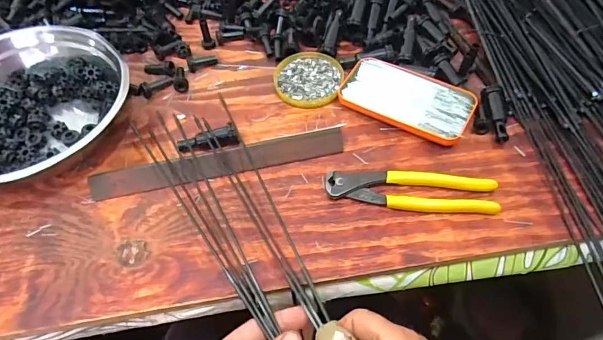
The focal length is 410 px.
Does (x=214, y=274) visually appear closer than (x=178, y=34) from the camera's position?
Yes

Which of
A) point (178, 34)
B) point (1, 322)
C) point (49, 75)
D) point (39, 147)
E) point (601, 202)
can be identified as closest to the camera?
point (1, 322)

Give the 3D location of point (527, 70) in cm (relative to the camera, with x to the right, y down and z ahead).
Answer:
(26.8, -11.8, 48.5)

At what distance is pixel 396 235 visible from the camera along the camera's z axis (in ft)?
1.283

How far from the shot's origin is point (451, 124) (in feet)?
1.459

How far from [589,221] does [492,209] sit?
0.302ft

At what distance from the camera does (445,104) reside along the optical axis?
0.458 metres

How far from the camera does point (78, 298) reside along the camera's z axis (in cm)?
37.0

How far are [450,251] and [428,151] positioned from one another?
11.6 cm

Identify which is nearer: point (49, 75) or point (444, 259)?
point (444, 259)

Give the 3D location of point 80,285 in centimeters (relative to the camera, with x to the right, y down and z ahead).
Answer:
(-20.4, 10.6, 37.6)

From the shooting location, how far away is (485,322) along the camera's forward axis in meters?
1.015

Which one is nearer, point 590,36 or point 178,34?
point 590,36

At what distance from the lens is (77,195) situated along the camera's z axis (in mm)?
432

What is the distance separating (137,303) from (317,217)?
18.2cm

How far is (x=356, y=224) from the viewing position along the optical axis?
1.304 ft

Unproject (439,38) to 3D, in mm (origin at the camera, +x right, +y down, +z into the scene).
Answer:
(177, -168, 523)

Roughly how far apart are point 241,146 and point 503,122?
11.22 inches

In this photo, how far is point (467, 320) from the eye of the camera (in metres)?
1.033

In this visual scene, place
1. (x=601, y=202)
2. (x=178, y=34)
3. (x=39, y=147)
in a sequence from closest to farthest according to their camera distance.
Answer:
(x=601, y=202)
(x=39, y=147)
(x=178, y=34)

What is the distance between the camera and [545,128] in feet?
1.457

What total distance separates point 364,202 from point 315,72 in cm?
19.1

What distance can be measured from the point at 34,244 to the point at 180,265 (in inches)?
6.01
